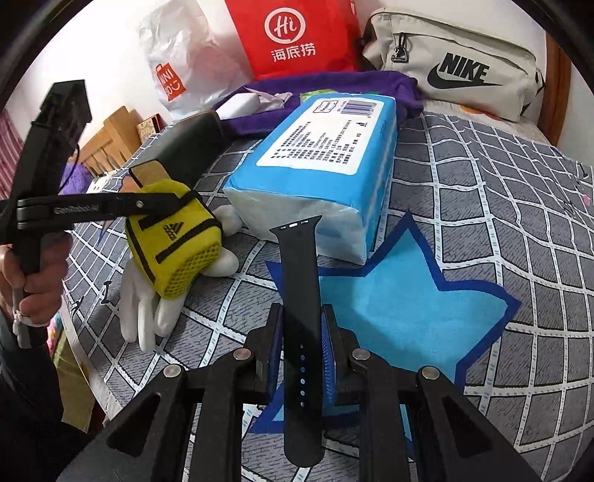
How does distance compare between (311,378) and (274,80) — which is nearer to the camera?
(311,378)

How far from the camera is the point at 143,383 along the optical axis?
0.120 meters

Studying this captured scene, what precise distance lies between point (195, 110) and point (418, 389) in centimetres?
61.1

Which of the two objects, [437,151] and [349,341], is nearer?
[349,341]

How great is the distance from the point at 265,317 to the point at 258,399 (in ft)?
0.233

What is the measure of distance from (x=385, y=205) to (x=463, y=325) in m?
0.105

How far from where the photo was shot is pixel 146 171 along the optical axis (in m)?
0.211

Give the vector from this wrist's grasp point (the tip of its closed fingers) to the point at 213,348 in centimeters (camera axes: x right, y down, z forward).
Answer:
(-5.9, 2.7, 0.3)

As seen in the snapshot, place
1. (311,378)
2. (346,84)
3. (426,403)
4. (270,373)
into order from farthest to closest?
(346,84) > (311,378) > (270,373) > (426,403)

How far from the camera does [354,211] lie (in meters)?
0.105

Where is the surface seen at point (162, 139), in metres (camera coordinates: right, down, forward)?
(-0.179, -0.145, 0.228)

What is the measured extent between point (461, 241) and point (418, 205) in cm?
4.6

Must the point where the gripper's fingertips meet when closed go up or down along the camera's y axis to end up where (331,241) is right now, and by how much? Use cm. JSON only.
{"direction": "up", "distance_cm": 4.3}

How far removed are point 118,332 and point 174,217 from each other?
0.123 meters

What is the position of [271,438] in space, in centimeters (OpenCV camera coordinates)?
(-1.6, 9.9, 9.1)

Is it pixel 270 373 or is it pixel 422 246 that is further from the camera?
pixel 422 246

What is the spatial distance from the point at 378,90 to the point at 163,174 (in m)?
0.353

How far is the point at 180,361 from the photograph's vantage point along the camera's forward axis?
13.0 cm

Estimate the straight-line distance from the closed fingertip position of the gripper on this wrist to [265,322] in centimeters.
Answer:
2.5

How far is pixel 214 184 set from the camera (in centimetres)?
23.6

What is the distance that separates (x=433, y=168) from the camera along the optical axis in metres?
0.179

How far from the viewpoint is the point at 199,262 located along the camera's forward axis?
0.477ft

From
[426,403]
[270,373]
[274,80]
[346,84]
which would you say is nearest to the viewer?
[426,403]

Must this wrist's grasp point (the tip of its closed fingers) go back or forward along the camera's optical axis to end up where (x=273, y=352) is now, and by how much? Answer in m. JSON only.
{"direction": "back", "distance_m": 0.046}

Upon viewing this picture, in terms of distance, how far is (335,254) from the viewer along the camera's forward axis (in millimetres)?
144

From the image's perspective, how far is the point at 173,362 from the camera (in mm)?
131

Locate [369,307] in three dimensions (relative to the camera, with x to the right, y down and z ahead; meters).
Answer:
(0.039, 0.032, 0.125)
